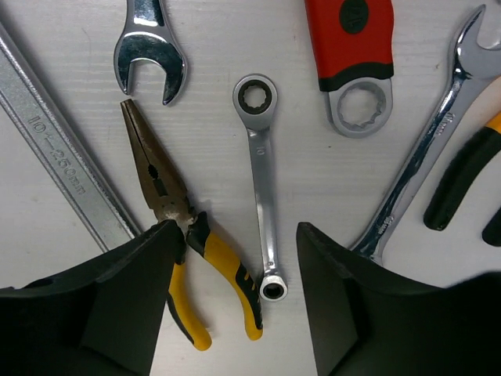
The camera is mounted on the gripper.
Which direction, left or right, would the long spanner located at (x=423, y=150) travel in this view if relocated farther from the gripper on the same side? right
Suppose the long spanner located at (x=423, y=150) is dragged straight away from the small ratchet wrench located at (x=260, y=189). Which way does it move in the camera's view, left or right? right
